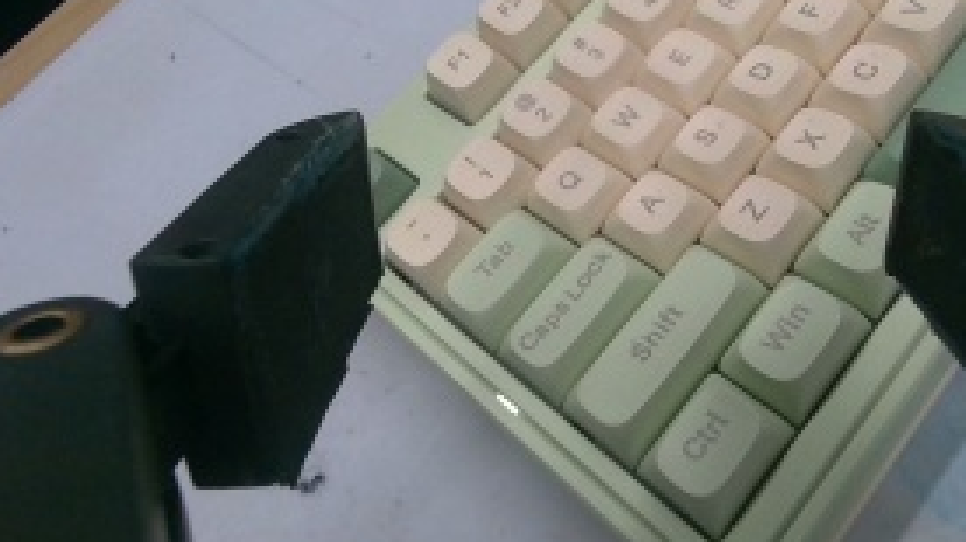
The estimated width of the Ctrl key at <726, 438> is 17 mm.
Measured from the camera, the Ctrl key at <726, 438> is 125 mm away.
